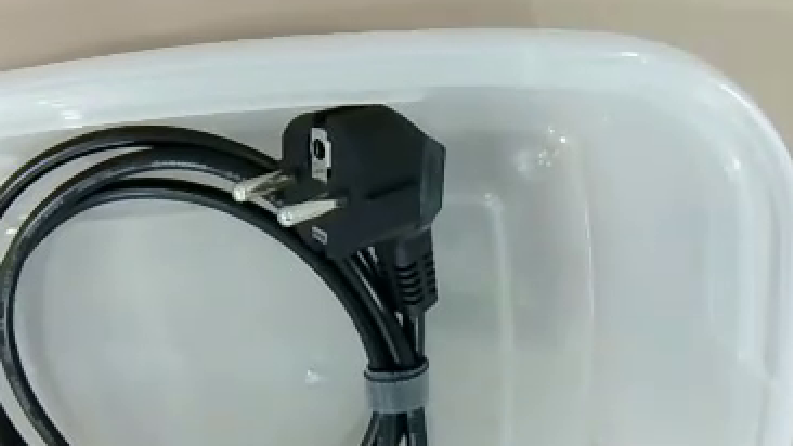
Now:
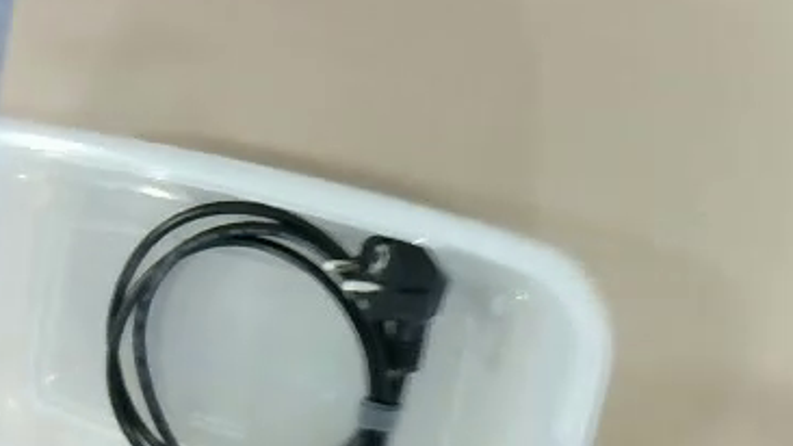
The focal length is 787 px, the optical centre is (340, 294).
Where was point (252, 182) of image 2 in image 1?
[38, 94]
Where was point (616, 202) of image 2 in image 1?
out of view
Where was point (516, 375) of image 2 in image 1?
[582, 259]
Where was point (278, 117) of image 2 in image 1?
out of view
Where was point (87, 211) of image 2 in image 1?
out of view
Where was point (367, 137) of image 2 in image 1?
out of view
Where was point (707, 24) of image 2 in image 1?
out of view
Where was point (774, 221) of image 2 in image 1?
out of view
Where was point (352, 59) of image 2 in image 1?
out of view
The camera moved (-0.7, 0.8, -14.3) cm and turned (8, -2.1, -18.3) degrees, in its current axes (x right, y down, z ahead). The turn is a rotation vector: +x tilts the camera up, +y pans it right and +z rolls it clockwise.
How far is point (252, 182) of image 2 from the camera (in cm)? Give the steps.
In image 1: (38, 94)
Lens distortion: too large to triangulate
Depth ≈ 28.2 cm
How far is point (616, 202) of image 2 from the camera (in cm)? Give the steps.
In image 1: out of view, so can't triangulate
Depth ≈ 36.0 cm
